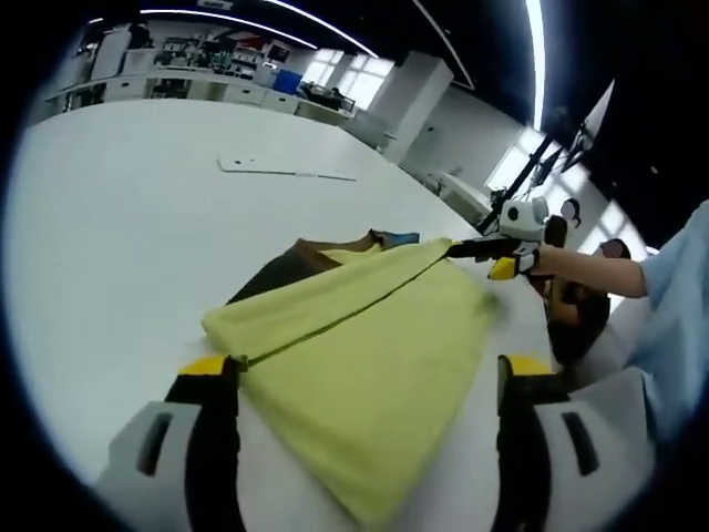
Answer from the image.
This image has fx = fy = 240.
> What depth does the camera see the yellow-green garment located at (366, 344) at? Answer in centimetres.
Around 17.7 cm
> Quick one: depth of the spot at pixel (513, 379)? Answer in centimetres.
Around 7.5 cm
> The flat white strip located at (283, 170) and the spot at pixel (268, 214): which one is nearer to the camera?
The spot at pixel (268, 214)
